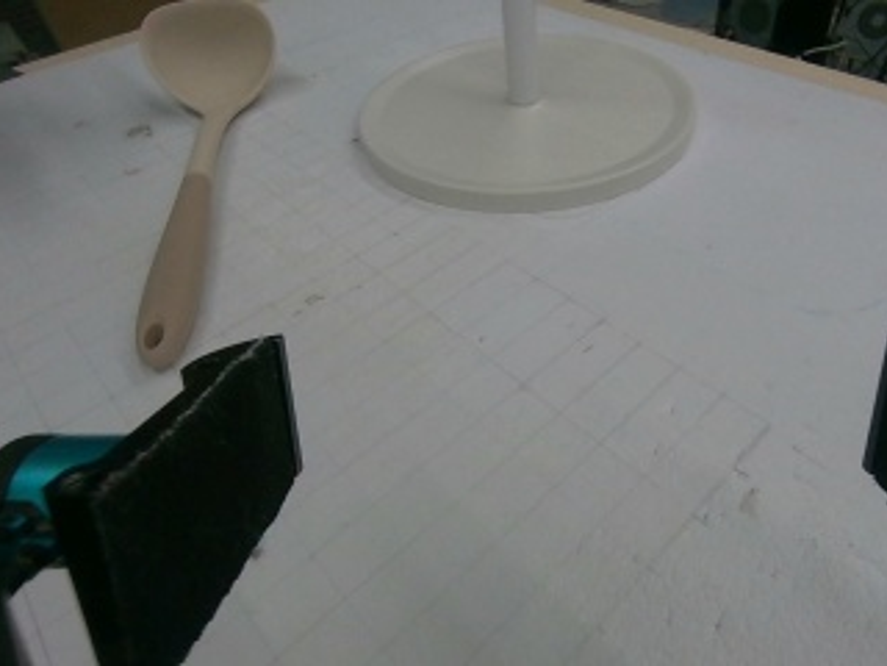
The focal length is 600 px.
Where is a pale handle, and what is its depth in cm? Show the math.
Position in the image: (170, 298)
Edges: (153, 264), (204, 277)
Apparent span = sqrt((204 - 153)^2 + (277 - 264)^2) = 53 px
Real span ≈ 2.3 cm
Depth = focal length * real span / apparent span = 600 * 2.3 / 53 = 26.0 cm
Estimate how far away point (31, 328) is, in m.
0.271
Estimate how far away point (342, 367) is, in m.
0.244
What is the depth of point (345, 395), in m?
0.233
